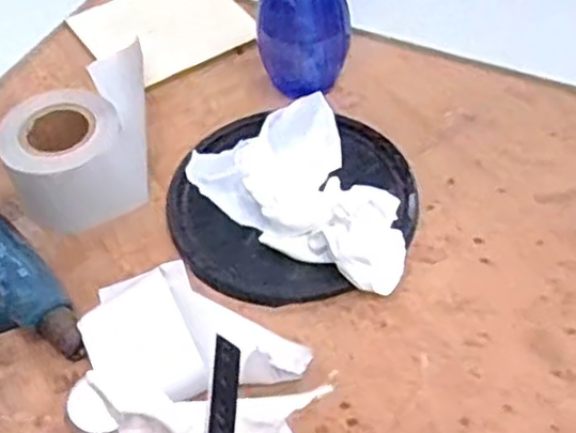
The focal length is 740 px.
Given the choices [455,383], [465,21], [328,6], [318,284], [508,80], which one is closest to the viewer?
[455,383]

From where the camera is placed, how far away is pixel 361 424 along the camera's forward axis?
758 mm

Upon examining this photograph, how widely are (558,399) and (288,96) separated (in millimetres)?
543

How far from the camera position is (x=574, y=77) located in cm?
133.5

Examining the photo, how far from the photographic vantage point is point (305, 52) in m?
1.01

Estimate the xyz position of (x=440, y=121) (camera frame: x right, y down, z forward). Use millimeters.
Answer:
(218, -135, 1058)

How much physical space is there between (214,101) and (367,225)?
33.6cm

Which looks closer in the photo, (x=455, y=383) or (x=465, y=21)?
(x=455, y=383)

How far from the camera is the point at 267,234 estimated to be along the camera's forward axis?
0.91m

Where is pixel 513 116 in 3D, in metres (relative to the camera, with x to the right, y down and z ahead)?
(0.318, -0.141, 1.041)

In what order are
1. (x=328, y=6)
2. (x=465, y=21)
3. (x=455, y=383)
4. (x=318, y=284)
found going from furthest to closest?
(x=465, y=21) → (x=328, y=6) → (x=318, y=284) → (x=455, y=383)

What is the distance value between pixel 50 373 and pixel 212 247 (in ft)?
0.77

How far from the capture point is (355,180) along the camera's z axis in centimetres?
95.4

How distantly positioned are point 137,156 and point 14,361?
298 mm

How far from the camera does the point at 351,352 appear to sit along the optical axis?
81.2 cm

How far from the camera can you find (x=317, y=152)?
98.9 centimetres

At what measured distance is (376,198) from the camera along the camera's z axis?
2.977ft

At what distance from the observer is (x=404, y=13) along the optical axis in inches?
58.19

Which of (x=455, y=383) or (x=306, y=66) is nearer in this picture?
(x=455, y=383)

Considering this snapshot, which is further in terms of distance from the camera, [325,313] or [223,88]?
[223,88]

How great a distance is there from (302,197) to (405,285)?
6.88 inches

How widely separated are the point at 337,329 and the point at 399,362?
8.0cm

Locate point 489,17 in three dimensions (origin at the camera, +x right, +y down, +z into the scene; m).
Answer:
(0.374, -0.367, 1.378)
